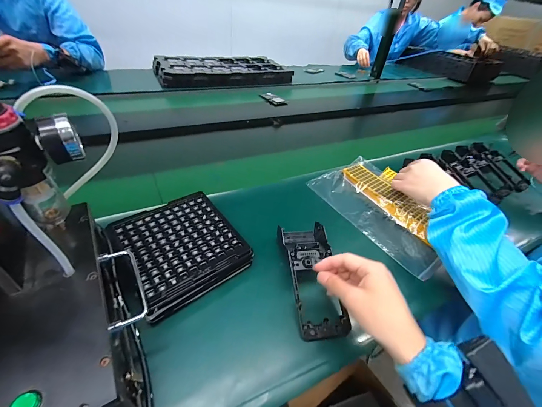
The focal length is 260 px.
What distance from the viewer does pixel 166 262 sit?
14.24 inches

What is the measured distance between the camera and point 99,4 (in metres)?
1.47

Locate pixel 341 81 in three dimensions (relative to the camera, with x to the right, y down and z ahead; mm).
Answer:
(374, -641, 1370)

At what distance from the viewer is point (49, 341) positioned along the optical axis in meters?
0.23

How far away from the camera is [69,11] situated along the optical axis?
3.454ft

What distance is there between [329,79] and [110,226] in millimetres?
1297

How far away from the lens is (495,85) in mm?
1619

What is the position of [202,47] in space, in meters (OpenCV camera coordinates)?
(-0.593, -1.356, 2.253)

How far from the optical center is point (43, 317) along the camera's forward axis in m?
0.23

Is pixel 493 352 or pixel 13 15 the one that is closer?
pixel 493 352

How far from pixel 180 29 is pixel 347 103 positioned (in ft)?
5.09

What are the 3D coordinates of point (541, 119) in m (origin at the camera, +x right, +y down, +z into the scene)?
(0.569, -0.177, 0.546)

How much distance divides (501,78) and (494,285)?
1946 millimetres

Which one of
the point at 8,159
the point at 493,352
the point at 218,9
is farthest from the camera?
the point at 218,9

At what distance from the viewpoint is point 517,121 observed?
2.082 ft

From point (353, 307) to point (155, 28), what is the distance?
231.9 cm

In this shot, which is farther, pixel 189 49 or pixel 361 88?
pixel 189 49

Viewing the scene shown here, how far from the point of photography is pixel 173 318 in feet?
1.14

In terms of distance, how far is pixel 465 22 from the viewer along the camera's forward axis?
204.8cm

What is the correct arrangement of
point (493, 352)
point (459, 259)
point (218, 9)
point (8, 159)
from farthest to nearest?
point (218, 9) > point (459, 259) > point (493, 352) > point (8, 159)

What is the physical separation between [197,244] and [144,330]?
126mm

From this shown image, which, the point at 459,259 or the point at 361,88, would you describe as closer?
the point at 459,259
